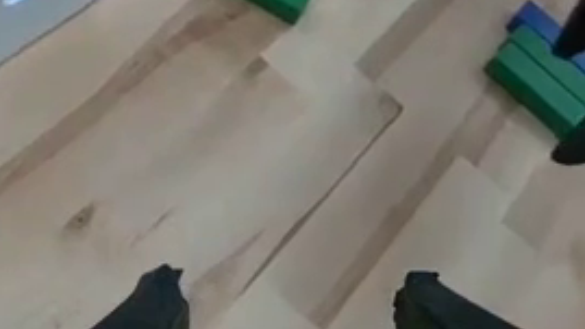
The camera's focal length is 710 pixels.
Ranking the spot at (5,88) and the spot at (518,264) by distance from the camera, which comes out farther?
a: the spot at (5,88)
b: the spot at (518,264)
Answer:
b
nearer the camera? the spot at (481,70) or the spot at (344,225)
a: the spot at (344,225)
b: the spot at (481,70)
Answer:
a
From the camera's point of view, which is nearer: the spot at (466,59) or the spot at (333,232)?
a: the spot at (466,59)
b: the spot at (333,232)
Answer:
b
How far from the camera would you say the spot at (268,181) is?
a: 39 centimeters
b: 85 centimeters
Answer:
a
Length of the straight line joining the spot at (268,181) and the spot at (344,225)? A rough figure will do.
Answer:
5 centimeters.
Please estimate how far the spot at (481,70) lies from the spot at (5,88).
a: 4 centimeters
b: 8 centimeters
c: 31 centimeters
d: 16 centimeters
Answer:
c
